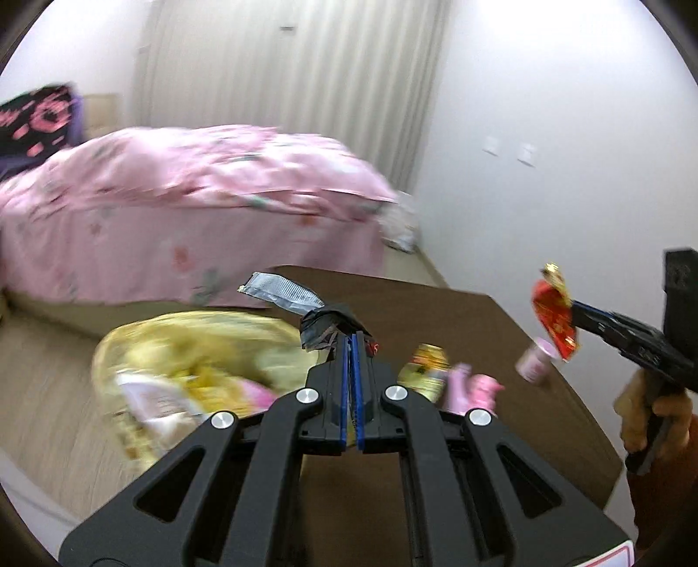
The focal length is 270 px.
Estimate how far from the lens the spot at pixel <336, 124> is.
2014 millimeters

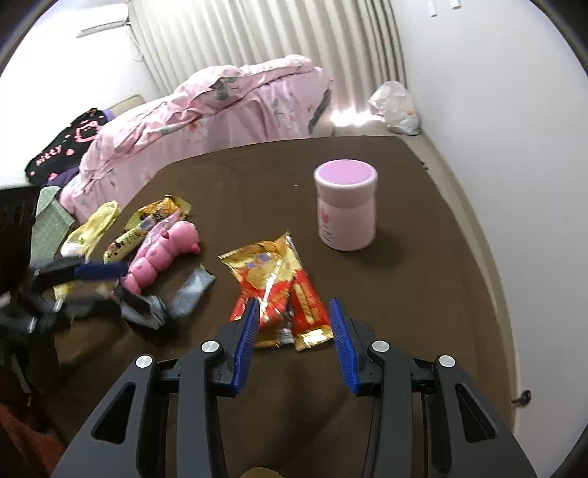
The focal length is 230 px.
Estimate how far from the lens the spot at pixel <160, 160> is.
620 millimeters

